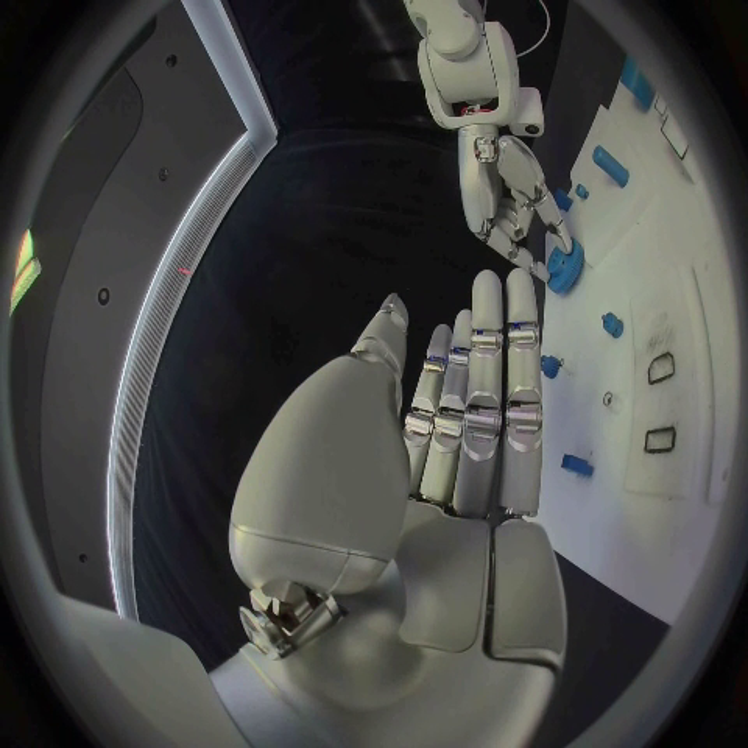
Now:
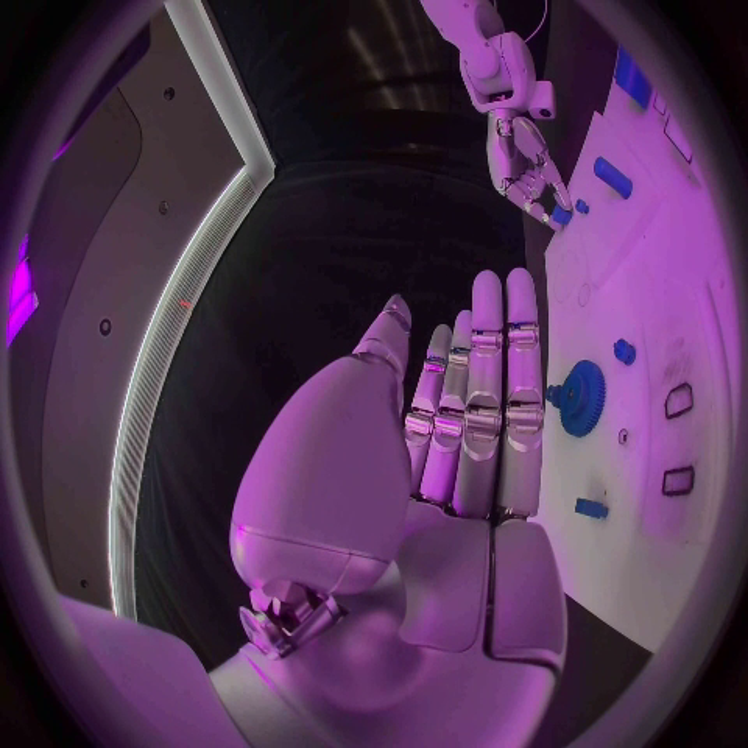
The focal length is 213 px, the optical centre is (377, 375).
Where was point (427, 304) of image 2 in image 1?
[431, 273]
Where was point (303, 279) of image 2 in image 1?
[304, 246]
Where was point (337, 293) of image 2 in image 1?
[339, 261]
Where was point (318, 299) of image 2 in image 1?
[320, 266]
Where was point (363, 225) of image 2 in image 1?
[367, 195]
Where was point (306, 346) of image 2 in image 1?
[307, 312]
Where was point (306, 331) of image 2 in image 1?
[307, 297]
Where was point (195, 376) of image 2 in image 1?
[194, 342]
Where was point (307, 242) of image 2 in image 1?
[310, 209]
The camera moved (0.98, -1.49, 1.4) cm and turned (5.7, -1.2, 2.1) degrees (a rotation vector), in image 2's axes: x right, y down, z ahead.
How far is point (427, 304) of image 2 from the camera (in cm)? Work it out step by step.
Match in image 1: (431, 273)
Lens distortion: too large to triangulate
Depth ≈ 63.3 cm
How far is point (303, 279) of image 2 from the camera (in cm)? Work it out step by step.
Match in image 1: (304, 246)
Lens distortion: too large to triangulate
Depth ≈ 73.3 cm
